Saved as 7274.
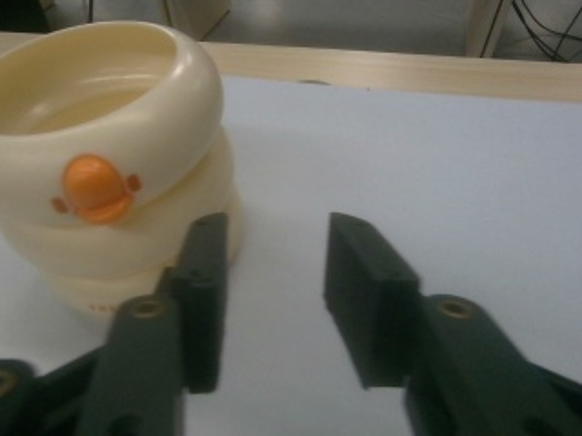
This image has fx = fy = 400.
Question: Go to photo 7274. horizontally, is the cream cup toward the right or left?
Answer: Left.

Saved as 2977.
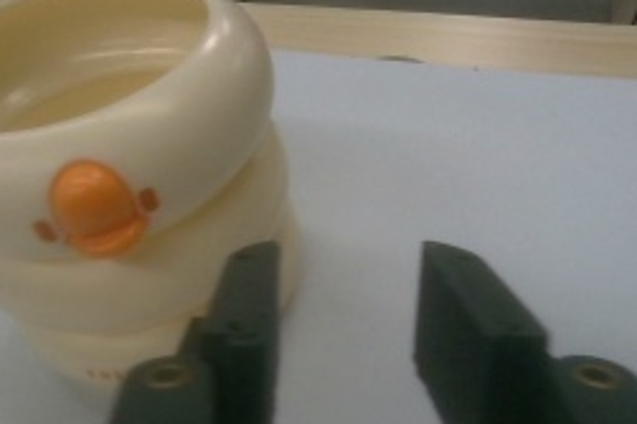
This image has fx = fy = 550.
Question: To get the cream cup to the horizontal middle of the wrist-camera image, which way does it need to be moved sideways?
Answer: Right.

